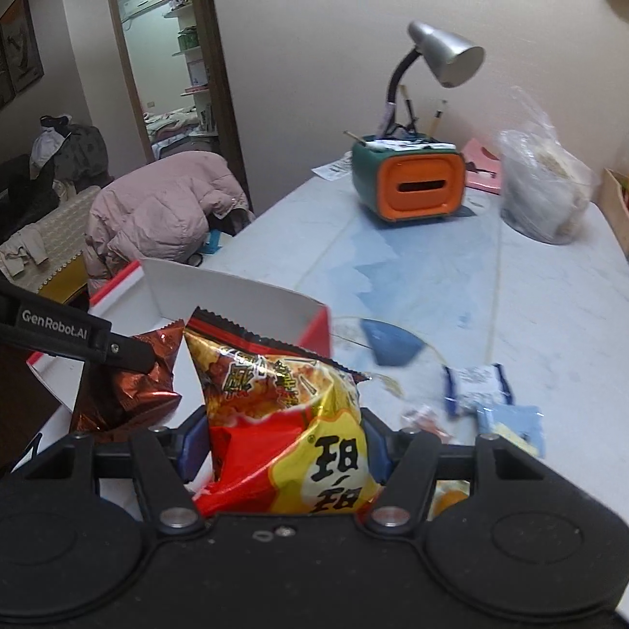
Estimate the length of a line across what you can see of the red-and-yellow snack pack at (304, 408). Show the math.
True size ≈ 5.4 cm
Edges: (207, 415), (358, 405)
Size in pixels = sqrt((358 - 207)^2 + (415 - 405)^2) = 151 px
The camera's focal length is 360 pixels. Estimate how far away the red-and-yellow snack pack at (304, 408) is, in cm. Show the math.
Depth = focal length * true size / size in pixels = 360 * 5.4 / 151 = 12.9 cm
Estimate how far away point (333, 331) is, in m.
0.466
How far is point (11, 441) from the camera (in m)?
1.183
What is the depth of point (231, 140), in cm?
259.1
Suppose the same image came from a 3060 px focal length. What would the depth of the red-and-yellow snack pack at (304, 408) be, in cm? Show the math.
Depth = focal length * true size / size in pixels = 3060 * 5.4 / 151 = 109.4 cm
